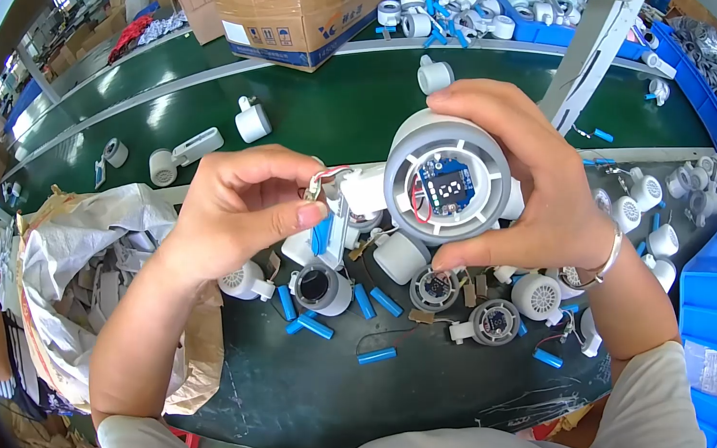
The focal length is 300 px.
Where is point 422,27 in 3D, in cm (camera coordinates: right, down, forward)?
(13.6, -45.0, 56.0)

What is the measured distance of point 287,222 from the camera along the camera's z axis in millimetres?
160

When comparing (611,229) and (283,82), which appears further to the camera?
(283,82)

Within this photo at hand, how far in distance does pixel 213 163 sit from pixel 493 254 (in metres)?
0.16

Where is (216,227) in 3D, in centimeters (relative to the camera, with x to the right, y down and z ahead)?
(-7.7, 0.3, 14.7)

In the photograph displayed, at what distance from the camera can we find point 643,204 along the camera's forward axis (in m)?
0.34

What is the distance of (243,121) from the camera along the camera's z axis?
48.0 cm

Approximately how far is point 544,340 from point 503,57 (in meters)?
0.70

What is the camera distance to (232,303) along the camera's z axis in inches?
16.36

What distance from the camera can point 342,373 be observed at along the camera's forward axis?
0.36 m

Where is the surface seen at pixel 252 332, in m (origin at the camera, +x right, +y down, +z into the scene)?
(-0.159, 0.160, 0.396)

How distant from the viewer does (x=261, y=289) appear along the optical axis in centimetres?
38.6

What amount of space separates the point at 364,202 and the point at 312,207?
2.9 cm

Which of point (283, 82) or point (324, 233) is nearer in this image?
point (324, 233)

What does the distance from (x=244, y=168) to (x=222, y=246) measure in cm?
4.4

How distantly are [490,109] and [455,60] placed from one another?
63.6 cm

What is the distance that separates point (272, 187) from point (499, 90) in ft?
0.51

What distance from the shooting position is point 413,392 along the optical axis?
345 mm

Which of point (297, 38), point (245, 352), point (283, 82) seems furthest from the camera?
point (283, 82)

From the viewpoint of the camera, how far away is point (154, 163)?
47.5 cm

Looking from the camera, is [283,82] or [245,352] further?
[283,82]

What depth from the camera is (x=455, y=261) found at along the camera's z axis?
13.5 cm

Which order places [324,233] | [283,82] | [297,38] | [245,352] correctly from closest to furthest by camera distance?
[324,233]
[245,352]
[297,38]
[283,82]
